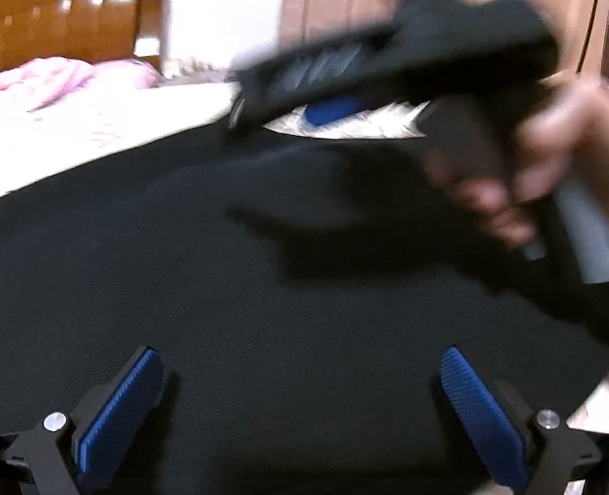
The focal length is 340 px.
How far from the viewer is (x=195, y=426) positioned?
11.0cm

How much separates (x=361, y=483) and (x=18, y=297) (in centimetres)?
18.9

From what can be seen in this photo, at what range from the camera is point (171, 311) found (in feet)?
0.48

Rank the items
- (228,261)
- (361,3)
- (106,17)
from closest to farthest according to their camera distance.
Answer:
(228,261)
(361,3)
(106,17)

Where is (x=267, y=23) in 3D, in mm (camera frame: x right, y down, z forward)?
(-199, -1196, 1521)

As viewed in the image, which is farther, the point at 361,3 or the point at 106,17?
the point at 106,17

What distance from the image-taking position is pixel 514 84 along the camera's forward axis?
0.341 feet

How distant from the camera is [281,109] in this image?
0.11 metres

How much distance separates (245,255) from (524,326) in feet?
0.54

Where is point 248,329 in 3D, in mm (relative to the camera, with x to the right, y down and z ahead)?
(-25, 37, 147)

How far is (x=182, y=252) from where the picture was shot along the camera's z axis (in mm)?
175

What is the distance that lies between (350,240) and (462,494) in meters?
0.14

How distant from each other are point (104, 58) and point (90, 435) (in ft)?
5.57

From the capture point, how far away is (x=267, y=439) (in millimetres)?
111

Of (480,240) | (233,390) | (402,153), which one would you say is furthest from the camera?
(402,153)

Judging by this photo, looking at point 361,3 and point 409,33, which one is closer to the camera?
point 409,33

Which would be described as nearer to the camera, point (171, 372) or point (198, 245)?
point (171, 372)

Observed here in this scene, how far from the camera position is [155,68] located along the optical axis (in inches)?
53.36

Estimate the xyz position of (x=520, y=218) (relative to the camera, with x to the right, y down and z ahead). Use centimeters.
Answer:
(9.9, -1.4, 13.2)

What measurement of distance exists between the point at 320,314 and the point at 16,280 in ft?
0.57

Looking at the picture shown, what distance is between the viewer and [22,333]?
4.72 inches

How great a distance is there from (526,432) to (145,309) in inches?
6.12

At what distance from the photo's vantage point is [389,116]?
0.43m
